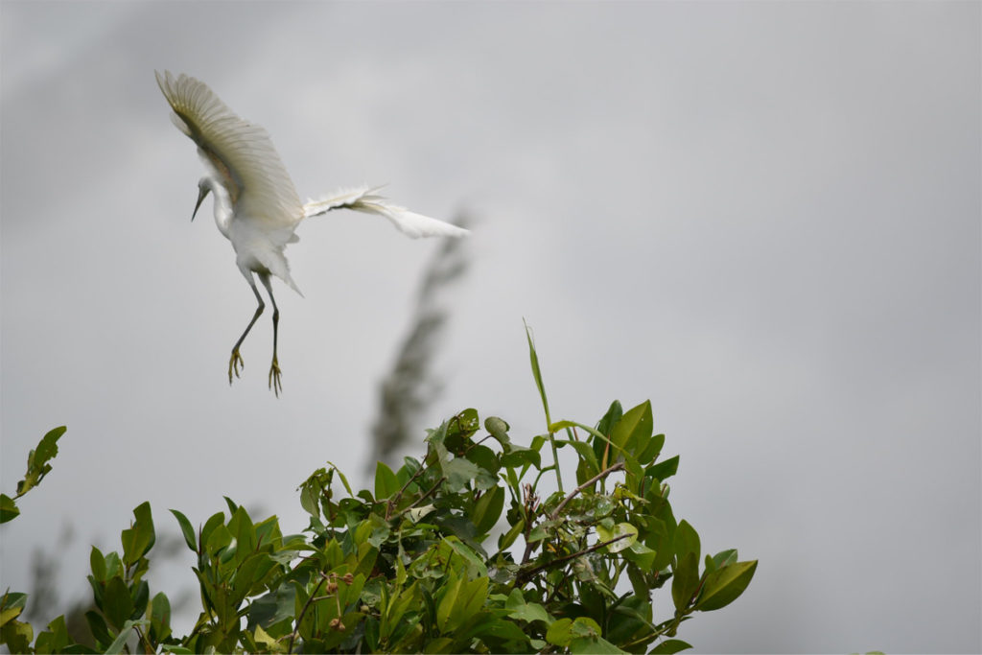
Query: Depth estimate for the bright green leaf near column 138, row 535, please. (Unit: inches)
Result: Its depth is about 87 inches.
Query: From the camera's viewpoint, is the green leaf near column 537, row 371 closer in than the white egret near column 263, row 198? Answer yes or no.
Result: yes
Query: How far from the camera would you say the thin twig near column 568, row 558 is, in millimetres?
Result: It's about 1847 millimetres away.
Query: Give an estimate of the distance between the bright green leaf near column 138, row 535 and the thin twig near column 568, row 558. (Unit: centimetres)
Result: Looks like 76 centimetres.
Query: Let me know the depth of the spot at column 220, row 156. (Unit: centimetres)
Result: That's 298 centimetres.
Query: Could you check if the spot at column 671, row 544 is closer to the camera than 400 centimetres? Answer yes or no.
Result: yes
